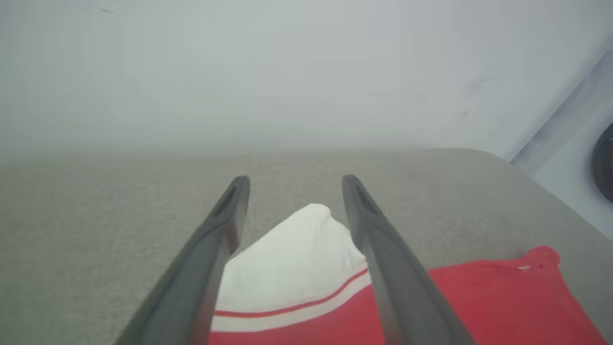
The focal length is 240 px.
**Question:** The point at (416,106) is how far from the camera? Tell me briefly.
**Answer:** The distance between the lens and the point at (416,106) is 24.1 inches.

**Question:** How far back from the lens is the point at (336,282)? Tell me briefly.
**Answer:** In this image, the depth of the point at (336,282) is roughly 8.8 inches.

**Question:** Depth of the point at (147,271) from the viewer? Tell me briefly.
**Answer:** From where the picture was taken, the point at (147,271) is about 7.9 inches away.

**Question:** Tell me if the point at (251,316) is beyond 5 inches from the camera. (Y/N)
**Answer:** Y

